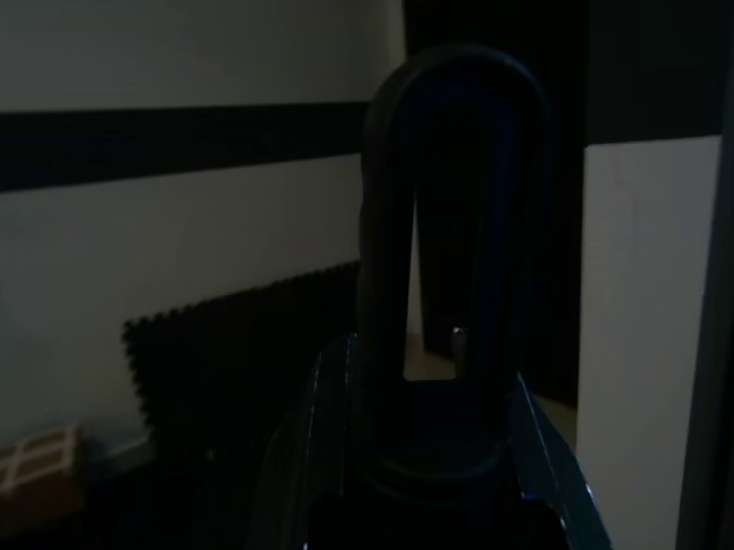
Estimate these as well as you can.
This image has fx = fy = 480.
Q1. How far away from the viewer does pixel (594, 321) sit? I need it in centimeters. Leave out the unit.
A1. 66.8

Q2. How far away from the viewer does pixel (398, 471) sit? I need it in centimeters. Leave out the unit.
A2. 6.6

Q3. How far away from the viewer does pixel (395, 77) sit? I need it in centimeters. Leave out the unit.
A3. 6.5

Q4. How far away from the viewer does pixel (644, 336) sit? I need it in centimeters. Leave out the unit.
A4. 62.0

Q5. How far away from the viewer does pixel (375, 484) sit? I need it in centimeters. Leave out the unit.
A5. 6.6

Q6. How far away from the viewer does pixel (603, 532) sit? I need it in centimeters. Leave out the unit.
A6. 6.3

